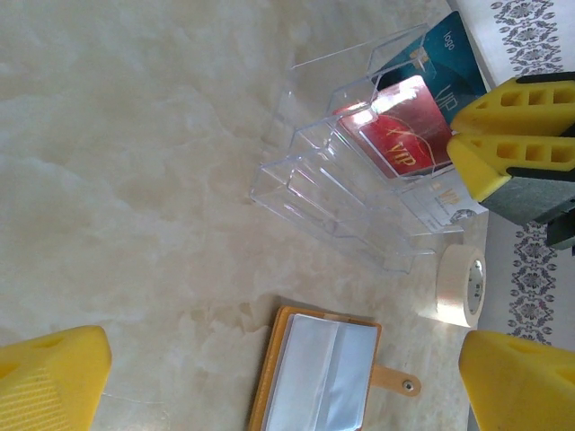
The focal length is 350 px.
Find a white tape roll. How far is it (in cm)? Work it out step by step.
Location: (460, 292)
Edges: (458, 324), (463, 245)
Size in pixels = √((463 - 458)² + (324 - 245)²) = 79 px
Actual size ≈ 11.1 cm
Distance from the camera = focal length · actual size / size in pixels = 350 · 11.1 / 79 = 49.2 cm
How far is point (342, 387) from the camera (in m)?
0.303
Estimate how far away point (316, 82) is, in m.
0.276
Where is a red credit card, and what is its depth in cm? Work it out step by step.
Location: (402, 130)
Edges: (363, 149), (441, 114)
Size in pixels = √((441 - 363)² + (149 - 114)²) = 85 px
Actual size ≈ 5.0 cm
Distance from the camera = focal length · actual size / size in pixels = 350 · 5.0 / 85 = 20.6 cm
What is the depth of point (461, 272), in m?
0.476
